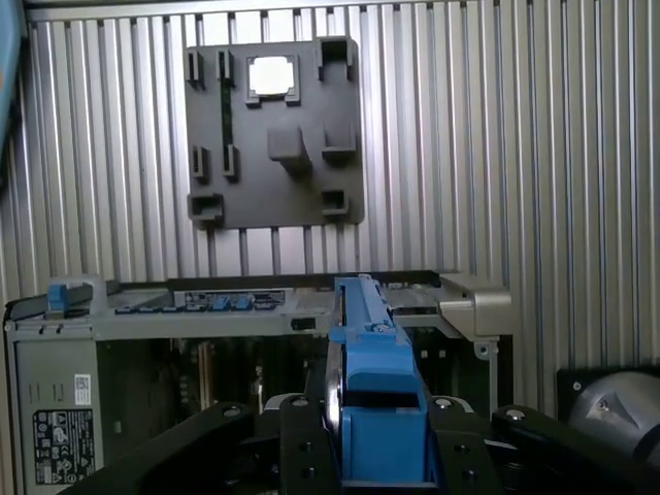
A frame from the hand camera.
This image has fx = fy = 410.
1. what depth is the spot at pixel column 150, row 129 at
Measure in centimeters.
Approximately 49 cm.
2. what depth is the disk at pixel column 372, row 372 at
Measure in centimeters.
Approximately 10 cm.
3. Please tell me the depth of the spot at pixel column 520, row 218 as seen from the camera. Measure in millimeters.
Approximately 492 mm.
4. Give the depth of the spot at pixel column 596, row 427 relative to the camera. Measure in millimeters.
Approximately 459 mm.
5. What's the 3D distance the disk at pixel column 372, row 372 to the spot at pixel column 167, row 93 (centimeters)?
Approximately 49 cm.
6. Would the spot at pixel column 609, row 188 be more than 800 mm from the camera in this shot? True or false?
False.
